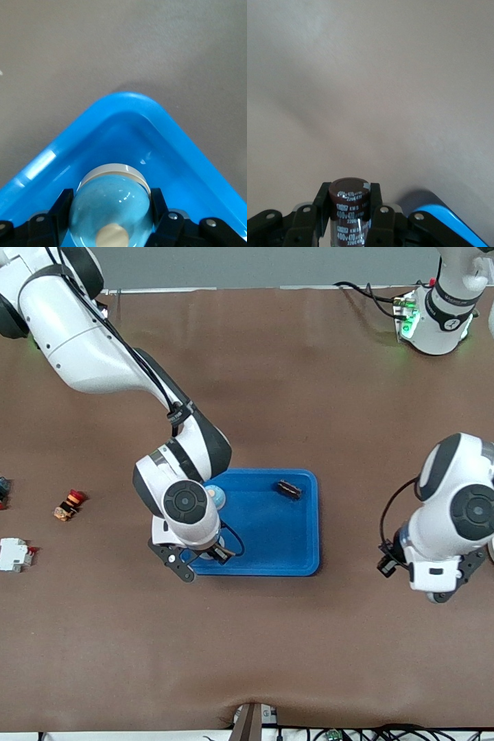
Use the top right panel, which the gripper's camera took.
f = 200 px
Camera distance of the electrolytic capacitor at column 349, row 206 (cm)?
12.5 centimetres
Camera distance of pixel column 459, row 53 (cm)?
28.3 centimetres
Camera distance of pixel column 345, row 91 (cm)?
29.4 centimetres
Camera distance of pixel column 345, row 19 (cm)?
27.6 centimetres
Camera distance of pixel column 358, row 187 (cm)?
13.9 centimetres
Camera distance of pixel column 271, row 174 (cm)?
31.8 centimetres
